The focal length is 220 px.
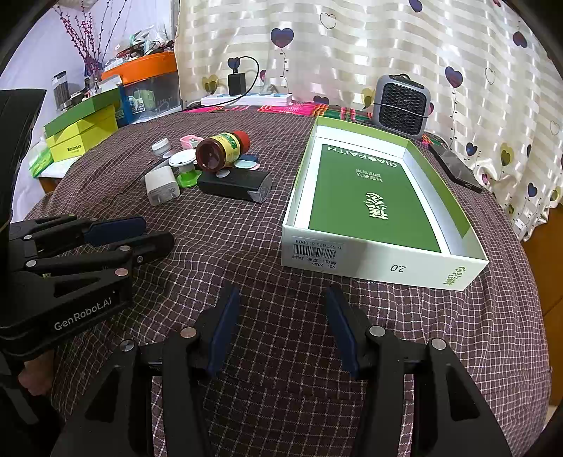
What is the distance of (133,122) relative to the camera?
1.690ft

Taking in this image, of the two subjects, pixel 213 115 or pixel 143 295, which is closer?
pixel 143 295

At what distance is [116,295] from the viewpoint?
2.85 inches

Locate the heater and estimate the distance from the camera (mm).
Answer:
(401, 105), 324 mm

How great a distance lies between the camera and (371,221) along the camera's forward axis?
171 millimetres

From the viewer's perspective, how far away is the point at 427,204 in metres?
0.197

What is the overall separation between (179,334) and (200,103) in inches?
25.18

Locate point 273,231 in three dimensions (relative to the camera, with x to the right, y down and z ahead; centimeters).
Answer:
(-0.5, -0.3, 16.2)

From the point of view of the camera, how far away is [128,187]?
8.30 inches

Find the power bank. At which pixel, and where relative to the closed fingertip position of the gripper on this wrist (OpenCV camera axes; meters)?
[234,185], offset (-0.040, -0.079, 0.048)

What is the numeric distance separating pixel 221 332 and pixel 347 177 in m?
0.197

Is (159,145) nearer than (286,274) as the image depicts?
No

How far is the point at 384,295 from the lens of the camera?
0.408 feet

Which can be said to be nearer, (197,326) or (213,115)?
(197,326)

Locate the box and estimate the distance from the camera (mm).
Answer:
[384, 253], 111 mm

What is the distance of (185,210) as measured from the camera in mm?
180

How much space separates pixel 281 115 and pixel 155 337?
1.454ft

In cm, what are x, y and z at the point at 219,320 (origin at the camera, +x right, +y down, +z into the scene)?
(-2.5, 3.5, 8.2)

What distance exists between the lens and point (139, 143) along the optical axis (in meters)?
0.301

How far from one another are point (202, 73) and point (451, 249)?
77.5 cm
